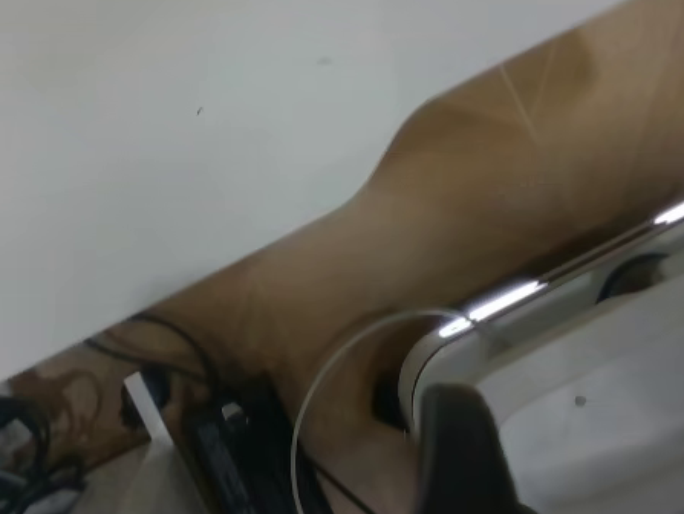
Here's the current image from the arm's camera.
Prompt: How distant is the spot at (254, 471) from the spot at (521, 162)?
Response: The straight-line distance between the spot at (521, 162) and the spot at (254, 471) is 0.53 metres.

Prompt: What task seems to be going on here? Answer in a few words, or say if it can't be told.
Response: Can't tell from this photo

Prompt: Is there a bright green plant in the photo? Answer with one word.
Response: No

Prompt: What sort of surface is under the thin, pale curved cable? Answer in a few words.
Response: A shiny brown surface

